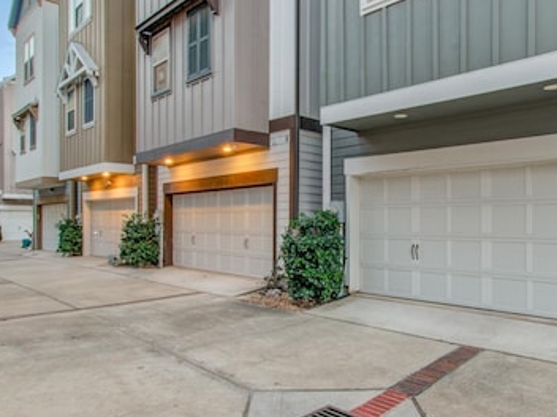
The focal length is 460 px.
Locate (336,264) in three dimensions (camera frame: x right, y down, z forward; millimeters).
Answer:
(1003, 958, 7659)

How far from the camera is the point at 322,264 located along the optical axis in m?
7.46

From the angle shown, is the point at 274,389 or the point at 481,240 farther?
the point at 481,240

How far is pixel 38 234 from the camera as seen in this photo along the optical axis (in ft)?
68.9

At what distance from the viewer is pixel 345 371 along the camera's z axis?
4404mm

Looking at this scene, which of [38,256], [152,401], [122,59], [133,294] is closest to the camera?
[152,401]

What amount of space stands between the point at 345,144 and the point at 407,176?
1379 millimetres

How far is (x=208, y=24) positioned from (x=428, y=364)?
27.0ft

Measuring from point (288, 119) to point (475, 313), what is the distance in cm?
494

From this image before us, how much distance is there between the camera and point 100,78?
14.3 meters

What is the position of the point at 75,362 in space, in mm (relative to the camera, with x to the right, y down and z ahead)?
(-2095, 1617, 4962)

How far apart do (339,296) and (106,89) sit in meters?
10.2

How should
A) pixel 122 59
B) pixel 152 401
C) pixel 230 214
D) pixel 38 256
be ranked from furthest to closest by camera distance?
pixel 38 256
pixel 122 59
pixel 230 214
pixel 152 401

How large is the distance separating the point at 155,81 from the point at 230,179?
3.44m

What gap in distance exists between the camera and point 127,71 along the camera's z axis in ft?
47.3

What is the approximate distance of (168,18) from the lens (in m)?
11.0

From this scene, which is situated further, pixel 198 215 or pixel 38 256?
pixel 38 256

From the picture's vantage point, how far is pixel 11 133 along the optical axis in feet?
98.6

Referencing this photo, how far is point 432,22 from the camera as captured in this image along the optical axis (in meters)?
6.31

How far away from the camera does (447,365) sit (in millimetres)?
4425

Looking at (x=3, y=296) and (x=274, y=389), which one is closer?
(x=274, y=389)

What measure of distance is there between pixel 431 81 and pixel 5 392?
5.91m

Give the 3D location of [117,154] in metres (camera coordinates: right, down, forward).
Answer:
(-4.70, -1.60, 14.17)
